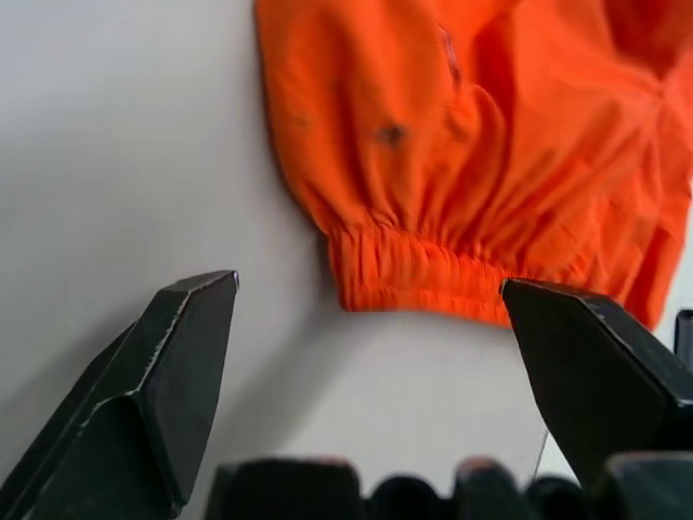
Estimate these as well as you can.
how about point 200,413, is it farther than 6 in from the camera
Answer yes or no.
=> No
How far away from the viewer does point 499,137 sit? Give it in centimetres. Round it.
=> 14 cm
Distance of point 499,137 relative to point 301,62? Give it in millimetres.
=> 66 mm
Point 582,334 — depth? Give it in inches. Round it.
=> 3 in
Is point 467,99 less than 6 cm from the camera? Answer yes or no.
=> No
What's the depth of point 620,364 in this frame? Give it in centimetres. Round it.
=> 6 cm
